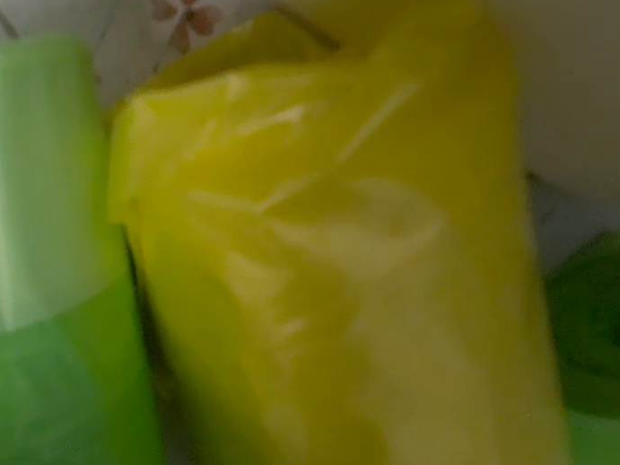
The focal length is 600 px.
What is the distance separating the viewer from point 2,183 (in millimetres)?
55

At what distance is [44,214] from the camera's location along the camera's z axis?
58 mm

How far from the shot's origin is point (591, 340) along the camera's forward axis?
130 mm

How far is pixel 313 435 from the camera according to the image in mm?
70

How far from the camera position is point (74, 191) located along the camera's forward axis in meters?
0.061

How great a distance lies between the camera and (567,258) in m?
0.149

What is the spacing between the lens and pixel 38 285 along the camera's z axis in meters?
0.057

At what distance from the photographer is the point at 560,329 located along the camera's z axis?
0.134 m

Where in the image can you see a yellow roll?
(358,325)
